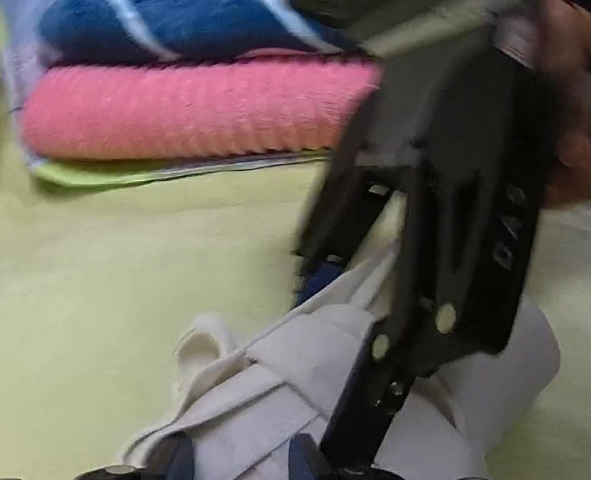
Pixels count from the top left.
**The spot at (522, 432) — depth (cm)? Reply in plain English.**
The z-distance from the camera to the spot at (522, 432) is 21.2 centimeters.

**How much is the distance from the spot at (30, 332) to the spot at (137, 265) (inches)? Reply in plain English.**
The direct distance between the spot at (30, 332) and the spot at (137, 265) works out to 3.6 inches.

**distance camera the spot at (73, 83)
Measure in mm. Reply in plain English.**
The range from the camera to the spot at (73, 83) is 495 millimeters.

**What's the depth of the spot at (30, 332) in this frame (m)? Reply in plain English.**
From the viewpoint of this photo, the spot at (30, 332) is 0.339 meters away.

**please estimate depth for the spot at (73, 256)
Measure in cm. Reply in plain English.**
The spot at (73, 256) has a depth from the camera of 41.6 centimeters.

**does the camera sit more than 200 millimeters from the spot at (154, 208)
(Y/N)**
Y

